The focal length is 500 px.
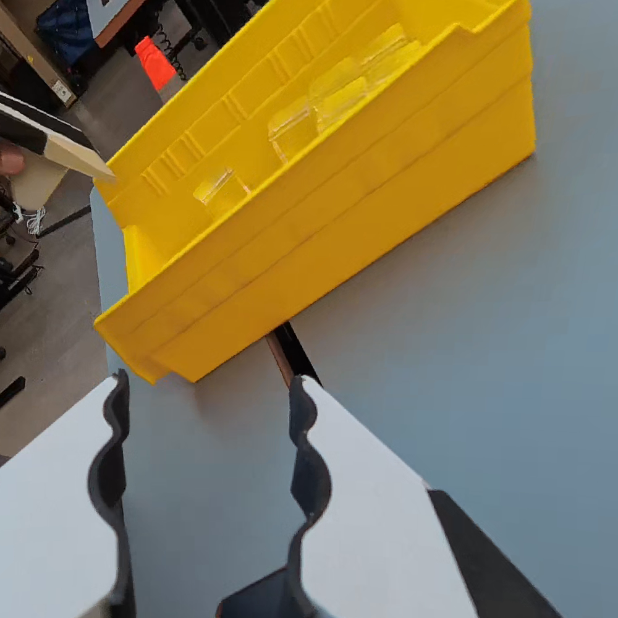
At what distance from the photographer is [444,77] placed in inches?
11.73

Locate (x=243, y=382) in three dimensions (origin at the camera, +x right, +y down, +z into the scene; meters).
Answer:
(-0.049, 0.056, 0.353)

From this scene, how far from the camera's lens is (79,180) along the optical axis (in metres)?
3.68

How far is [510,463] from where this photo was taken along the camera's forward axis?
239mm

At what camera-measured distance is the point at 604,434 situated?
0.758 ft

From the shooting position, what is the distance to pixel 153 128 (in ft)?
1.48

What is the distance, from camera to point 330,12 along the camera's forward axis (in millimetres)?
458

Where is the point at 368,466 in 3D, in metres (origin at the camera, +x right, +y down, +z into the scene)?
(0.011, 0.031, 0.096)

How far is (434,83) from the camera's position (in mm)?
297

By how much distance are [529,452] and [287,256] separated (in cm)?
17.1

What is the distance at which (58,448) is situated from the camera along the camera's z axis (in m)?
0.09

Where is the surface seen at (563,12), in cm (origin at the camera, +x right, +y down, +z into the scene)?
(15.6, -18.2, 42.2)

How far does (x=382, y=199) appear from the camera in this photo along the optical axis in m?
0.33

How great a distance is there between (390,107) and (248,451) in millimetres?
205
